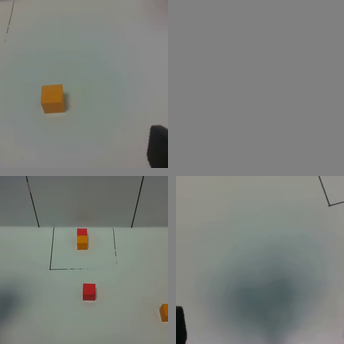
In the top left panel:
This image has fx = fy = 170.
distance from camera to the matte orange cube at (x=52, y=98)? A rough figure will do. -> 34 cm.
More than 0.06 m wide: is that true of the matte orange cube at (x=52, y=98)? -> Nope.
